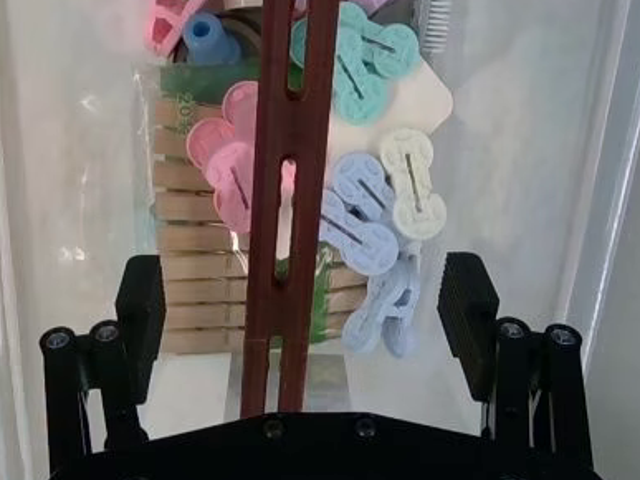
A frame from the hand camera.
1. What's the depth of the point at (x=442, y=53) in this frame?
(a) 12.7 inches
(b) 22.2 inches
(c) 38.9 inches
a
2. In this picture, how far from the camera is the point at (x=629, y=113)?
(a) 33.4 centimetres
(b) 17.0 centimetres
a
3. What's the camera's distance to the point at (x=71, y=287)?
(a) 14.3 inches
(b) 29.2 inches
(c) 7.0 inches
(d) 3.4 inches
a
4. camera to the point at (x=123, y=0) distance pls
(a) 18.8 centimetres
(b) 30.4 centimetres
b
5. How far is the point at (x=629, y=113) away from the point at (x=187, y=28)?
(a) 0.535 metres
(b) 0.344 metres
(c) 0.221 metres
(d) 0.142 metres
c
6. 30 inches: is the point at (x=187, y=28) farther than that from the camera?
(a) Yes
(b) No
b
